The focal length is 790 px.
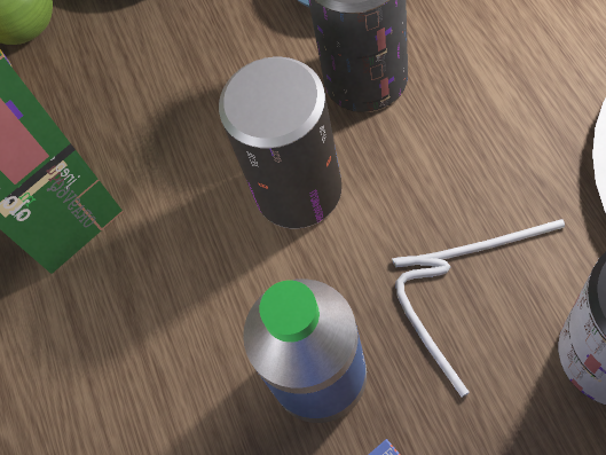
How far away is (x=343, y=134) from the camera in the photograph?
2.005 feet

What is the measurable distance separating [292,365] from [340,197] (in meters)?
0.192

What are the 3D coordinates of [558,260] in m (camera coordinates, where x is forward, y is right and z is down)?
(0.544, 0.177, 0.023)

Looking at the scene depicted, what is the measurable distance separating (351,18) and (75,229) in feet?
0.812

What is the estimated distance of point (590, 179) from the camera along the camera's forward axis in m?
0.567

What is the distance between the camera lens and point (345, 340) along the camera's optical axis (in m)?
0.434

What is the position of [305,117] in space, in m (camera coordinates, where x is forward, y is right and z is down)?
(0.476, 0.001, -0.066)

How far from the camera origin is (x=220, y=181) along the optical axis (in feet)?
1.995

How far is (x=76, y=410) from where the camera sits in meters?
0.545

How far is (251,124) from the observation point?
480 millimetres

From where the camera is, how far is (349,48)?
0.544m

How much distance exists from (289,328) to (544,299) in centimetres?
21.5

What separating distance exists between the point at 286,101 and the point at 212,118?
163 mm

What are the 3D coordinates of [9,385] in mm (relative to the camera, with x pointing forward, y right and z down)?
(560, -208, 112)

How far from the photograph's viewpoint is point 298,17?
66.5 centimetres

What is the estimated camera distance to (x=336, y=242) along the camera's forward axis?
573 mm
